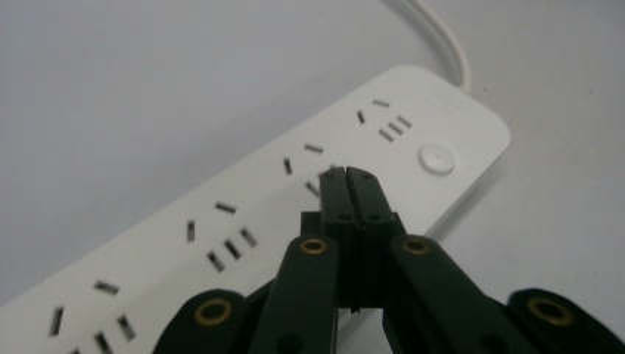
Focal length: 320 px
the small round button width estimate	0.6 inches
